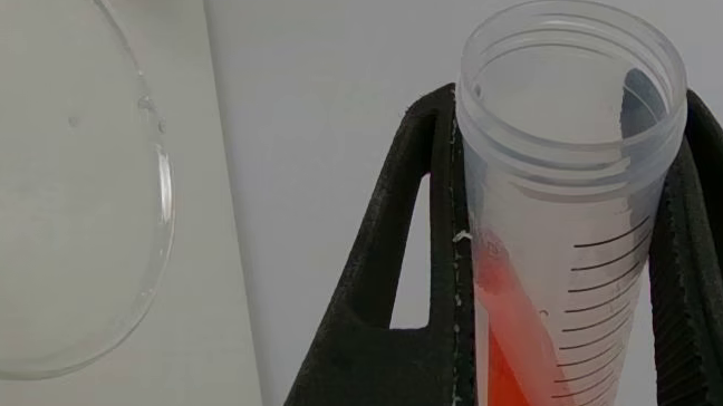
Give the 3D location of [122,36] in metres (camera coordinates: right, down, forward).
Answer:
(-0.108, -0.078, 0.353)

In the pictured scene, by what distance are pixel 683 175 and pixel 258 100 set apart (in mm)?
345

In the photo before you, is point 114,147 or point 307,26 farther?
point 307,26

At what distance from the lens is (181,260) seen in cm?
35.6

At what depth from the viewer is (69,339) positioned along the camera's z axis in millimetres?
280

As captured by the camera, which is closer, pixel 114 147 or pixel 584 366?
pixel 584 366

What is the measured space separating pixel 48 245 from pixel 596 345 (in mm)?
218

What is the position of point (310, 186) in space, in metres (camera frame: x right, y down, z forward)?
(-0.026, -0.009, 0.406)

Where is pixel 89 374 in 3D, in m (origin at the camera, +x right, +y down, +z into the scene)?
(-0.094, 0.060, 0.286)

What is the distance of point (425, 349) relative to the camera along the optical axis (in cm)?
8.2

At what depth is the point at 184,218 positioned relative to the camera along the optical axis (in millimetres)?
369

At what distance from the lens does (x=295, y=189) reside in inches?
16.10

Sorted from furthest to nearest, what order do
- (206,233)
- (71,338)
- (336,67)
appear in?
(336,67) → (206,233) → (71,338)

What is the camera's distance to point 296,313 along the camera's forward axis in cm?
40.2

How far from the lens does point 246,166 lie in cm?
42.0

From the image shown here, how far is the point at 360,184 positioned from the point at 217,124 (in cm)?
8.8

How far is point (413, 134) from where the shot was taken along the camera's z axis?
0.12 metres

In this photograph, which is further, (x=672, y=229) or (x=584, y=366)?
(x=584, y=366)

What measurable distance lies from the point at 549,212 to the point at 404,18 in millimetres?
314

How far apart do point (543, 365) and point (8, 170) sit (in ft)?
0.70

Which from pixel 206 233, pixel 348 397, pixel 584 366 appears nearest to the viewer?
pixel 348 397

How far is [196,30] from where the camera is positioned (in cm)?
42.4

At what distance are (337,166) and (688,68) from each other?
192 mm
